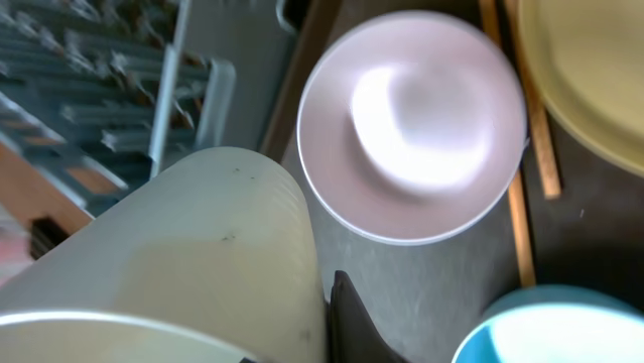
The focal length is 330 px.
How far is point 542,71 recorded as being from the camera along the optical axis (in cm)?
16.8

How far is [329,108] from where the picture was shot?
20.9 centimetres

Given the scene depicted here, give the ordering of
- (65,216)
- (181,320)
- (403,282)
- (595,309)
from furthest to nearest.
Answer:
(65,216)
(403,282)
(595,309)
(181,320)

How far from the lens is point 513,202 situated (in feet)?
0.625

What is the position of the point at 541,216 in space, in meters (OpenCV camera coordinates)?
(0.126, 0.020, 0.188)

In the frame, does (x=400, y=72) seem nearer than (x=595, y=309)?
No

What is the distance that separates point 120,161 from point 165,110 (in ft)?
0.506

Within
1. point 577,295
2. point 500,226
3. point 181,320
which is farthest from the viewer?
point 500,226

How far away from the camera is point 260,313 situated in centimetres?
6.0

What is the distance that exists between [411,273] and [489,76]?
0.137m

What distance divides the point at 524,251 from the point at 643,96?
9.6 centimetres

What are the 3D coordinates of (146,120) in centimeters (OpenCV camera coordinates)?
(-16.0, -5.6, 29.5)

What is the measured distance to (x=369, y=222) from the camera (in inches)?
7.78

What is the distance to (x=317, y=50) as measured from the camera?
235mm

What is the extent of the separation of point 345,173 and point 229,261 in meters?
0.156

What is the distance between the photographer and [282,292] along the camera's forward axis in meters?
0.068

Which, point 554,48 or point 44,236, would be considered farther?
point 44,236

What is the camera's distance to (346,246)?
249 millimetres

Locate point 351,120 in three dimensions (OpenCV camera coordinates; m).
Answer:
(0.020, -0.042, 0.225)

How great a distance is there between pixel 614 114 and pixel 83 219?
0.539 metres

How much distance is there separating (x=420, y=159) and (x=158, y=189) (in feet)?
0.541

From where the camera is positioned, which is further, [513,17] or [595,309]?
[513,17]

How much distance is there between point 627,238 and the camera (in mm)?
172
